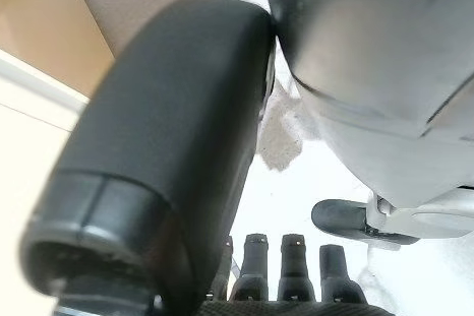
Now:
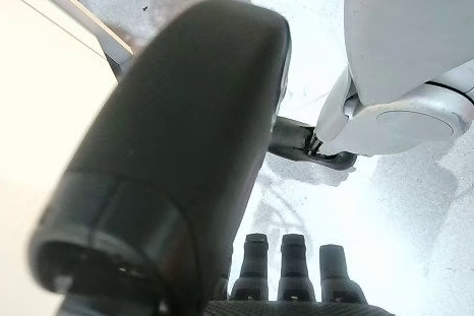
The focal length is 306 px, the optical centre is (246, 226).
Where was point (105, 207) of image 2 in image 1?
on the gripper
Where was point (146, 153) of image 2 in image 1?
on the gripper
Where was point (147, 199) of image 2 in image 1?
on the gripper
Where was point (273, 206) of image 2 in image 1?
hidden
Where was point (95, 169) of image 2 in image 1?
on the gripper
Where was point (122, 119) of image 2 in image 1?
on the gripper
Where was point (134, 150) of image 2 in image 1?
on the gripper
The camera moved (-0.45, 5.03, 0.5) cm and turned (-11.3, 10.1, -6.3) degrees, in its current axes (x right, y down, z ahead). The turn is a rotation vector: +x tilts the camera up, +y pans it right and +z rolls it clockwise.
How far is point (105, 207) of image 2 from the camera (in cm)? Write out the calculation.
Same point in image 1: it moves with the camera, so can't triangulate
Estimated depth ≈ 4.8 cm
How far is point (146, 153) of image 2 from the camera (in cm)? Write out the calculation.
Same point in image 1: it moves with the camera, so can't triangulate
Estimated depth ≈ 5.2 cm
